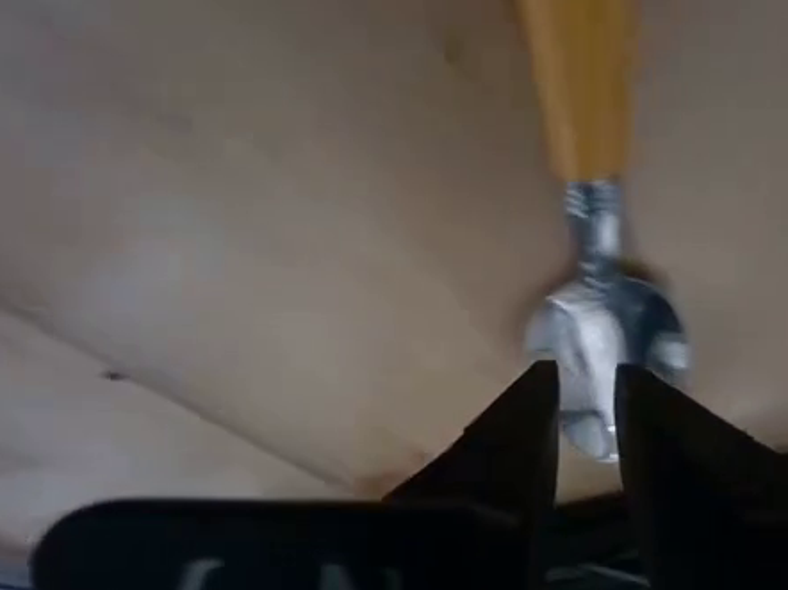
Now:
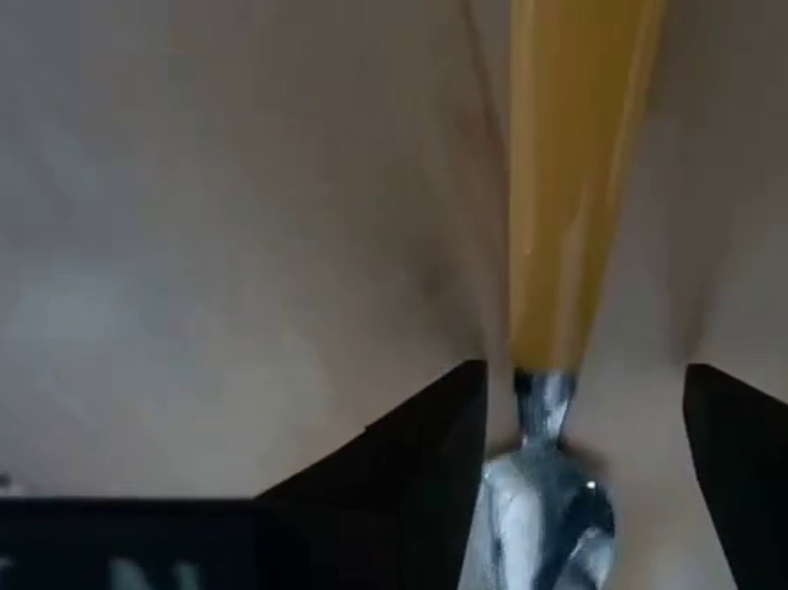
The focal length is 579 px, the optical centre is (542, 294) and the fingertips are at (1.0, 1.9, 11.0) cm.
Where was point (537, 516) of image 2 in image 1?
[612, 331]
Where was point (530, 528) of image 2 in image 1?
[608, 344]
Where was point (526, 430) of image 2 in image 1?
[582, 252]
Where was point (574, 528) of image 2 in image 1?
[647, 332]
